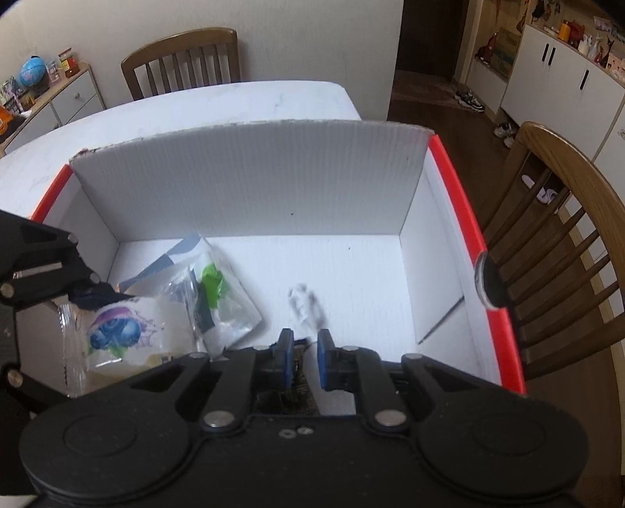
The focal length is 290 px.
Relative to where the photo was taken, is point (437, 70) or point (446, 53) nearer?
point (446, 53)

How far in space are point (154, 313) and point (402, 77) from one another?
111.11 inches

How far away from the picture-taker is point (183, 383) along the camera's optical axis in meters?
0.069

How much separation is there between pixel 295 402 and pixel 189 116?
0.428 metres

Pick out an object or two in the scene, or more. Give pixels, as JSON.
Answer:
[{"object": "wooden chair", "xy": [566, 235]}]

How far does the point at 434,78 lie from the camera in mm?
2193

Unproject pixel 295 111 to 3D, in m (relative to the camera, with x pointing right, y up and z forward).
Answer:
(-0.015, 0.222, 0.375)

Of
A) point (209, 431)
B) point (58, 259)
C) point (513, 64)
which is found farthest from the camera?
point (513, 64)

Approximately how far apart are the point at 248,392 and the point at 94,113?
142.2 centimetres

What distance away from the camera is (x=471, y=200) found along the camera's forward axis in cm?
134.2

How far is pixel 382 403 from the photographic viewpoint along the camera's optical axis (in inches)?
2.47

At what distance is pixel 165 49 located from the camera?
0.749m

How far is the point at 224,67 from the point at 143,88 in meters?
0.339

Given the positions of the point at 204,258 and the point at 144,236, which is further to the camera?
the point at 144,236

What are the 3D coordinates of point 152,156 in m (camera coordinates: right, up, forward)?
(-0.109, 0.078, 0.176)

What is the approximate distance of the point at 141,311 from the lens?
13.8 centimetres

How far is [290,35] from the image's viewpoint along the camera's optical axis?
82.4 centimetres

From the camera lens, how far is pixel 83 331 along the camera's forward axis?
0.402ft
